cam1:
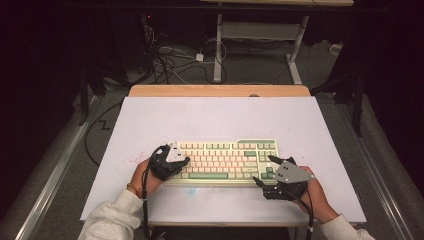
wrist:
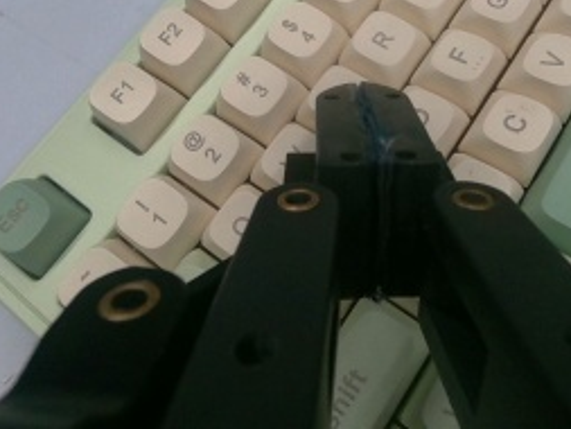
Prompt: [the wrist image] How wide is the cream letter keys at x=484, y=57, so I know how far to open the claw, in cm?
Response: 1.6 centimetres.

